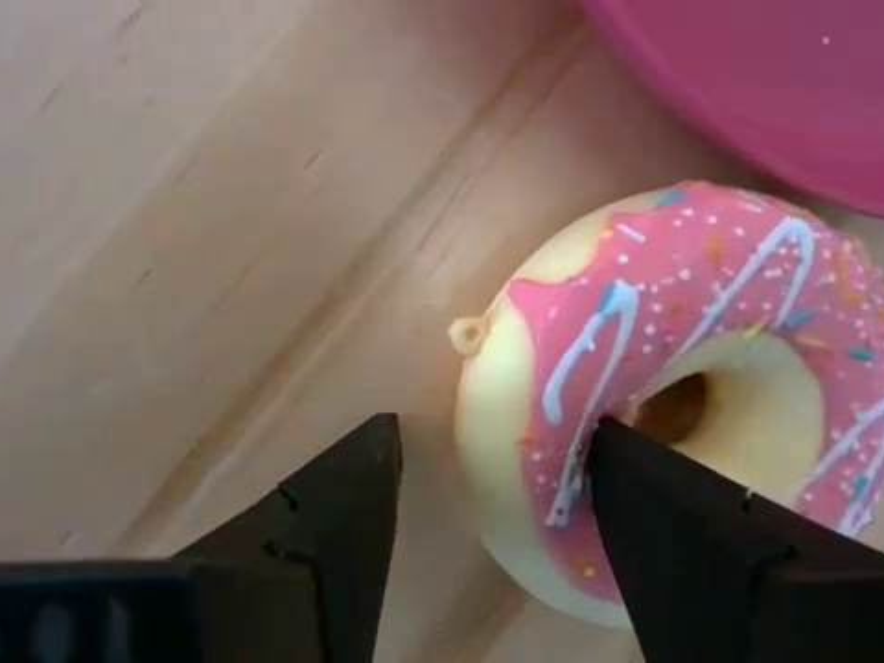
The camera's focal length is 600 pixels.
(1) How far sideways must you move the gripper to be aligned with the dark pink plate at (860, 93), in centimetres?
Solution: right by 7.1 cm
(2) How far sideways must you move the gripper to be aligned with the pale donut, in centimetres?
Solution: right by 3.1 cm
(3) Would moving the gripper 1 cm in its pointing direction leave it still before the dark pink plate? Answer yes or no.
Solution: yes
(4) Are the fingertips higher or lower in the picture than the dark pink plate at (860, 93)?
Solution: lower
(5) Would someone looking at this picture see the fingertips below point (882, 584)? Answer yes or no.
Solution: no
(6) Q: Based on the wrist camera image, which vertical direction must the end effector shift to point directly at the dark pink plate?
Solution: up
